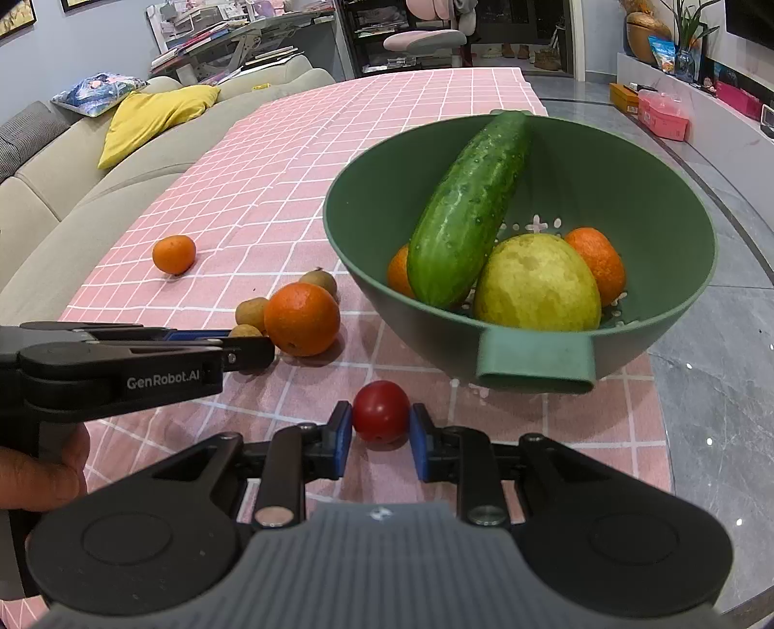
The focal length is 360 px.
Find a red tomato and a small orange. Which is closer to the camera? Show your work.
Red tomato: pixel (380, 409), depth ≈ 13.8 cm
Small orange: pixel (302, 320), depth ≈ 18.7 cm
Depths: 13.8 < 18.7
Closer to the camera: red tomato
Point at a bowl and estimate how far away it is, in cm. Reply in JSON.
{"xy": [584, 175], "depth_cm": 20.5}
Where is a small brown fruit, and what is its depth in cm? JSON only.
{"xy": [248, 313], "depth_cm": 22.2}
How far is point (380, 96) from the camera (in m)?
0.60
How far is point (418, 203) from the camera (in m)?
0.23
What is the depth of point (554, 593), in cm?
3.5
